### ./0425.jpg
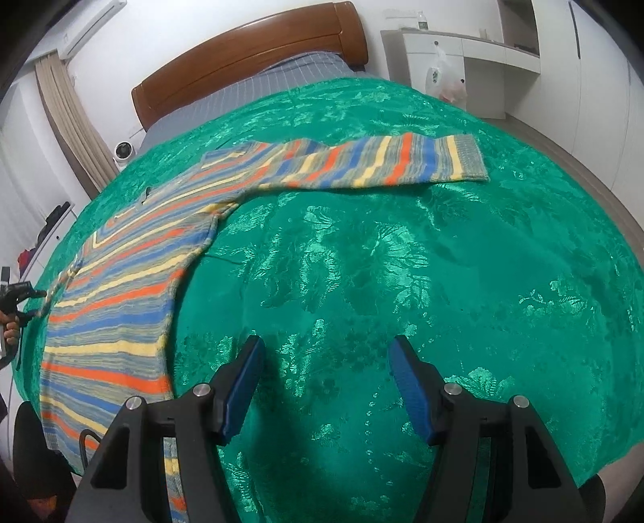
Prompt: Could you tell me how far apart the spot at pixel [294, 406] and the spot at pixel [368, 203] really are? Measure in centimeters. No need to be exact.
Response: Looks like 16 cm.

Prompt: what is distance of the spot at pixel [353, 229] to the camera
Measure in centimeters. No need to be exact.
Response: Roughly 17 cm from the viewpoint.

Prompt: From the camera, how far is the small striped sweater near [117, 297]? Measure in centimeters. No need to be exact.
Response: About 18 cm from the camera.

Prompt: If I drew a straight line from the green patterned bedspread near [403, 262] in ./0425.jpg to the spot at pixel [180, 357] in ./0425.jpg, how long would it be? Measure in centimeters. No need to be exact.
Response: About 15 cm.

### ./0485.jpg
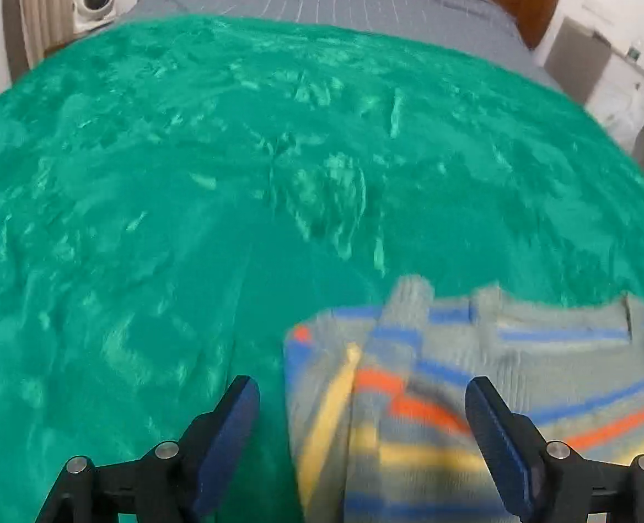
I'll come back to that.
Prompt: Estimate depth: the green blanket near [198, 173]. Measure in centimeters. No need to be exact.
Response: 24 cm, roughly.

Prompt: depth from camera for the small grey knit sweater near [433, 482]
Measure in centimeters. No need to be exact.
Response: It's roughly 12 cm from the lens.

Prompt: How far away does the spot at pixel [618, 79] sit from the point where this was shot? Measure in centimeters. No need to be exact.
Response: Somewhere near 90 cm.

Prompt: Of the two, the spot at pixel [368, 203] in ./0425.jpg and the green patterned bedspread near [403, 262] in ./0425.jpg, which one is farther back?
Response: Farther: the spot at pixel [368, 203] in ./0425.jpg

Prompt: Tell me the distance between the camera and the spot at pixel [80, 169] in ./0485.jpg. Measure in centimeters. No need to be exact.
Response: 24 cm from the camera.

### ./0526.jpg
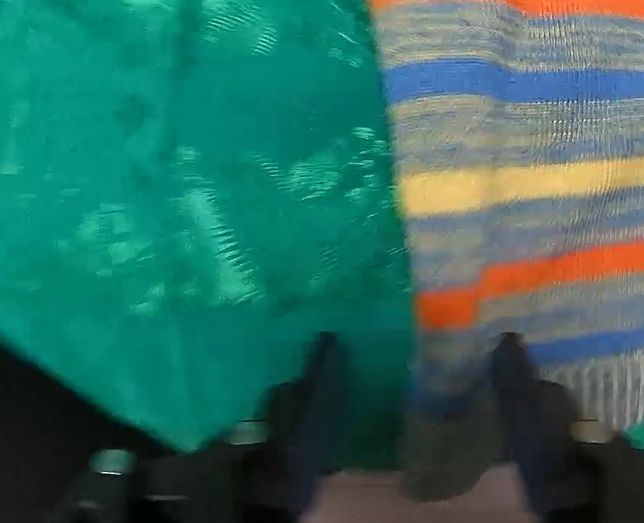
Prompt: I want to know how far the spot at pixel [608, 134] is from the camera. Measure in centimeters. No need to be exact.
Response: It's roughly 10 cm from the lens.

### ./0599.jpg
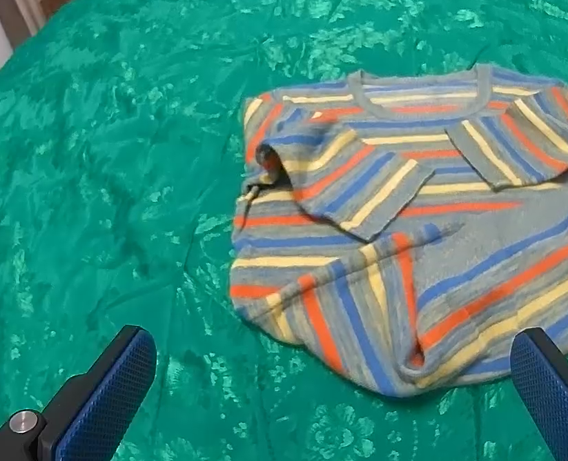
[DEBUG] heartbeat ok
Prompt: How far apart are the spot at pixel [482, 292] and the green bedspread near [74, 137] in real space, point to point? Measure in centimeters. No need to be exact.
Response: Just about 53 cm.

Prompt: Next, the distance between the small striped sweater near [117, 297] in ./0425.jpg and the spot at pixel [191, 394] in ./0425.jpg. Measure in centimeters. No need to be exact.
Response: Estimated: 20 cm.

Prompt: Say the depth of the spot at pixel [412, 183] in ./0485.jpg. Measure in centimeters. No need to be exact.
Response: About 27 cm.

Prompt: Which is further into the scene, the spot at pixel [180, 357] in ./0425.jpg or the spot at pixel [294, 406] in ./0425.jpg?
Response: The spot at pixel [180, 357] in ./0425.jpg, by depth.

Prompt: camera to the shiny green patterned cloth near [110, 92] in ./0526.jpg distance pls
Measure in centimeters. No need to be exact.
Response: About 14 cm.

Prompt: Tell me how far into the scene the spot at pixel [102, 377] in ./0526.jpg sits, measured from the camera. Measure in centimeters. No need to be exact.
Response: Looks like 13 cm.

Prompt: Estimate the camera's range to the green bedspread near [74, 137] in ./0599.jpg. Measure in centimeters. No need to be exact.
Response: That's 53 cm.

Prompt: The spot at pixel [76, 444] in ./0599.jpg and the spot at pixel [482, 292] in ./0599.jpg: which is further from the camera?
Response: The more distant is the spot at pixel [482, 292] in ./0599.jpg.

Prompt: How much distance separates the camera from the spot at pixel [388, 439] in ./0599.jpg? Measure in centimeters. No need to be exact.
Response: Somewhere near 25 cm.

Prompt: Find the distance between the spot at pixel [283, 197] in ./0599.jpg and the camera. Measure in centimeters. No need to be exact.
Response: 39 cm.

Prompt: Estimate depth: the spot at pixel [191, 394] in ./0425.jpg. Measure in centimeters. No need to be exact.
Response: I'd estimate 7 cm.

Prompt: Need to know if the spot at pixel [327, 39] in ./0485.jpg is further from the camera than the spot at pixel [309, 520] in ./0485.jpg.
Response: Yes

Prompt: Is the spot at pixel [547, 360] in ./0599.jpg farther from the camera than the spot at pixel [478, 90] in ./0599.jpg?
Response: No

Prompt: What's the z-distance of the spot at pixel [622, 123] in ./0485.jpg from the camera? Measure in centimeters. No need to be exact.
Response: Roughly 101 cm from the viewpoint.

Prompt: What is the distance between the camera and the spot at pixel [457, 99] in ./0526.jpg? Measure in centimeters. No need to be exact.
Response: Looks like 11 cm.

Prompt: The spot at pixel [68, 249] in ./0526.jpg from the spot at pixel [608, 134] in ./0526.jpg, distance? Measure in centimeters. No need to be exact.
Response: It's about 17 cm.

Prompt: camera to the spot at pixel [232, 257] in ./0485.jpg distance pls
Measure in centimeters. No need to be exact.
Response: Depth: 20 cm.

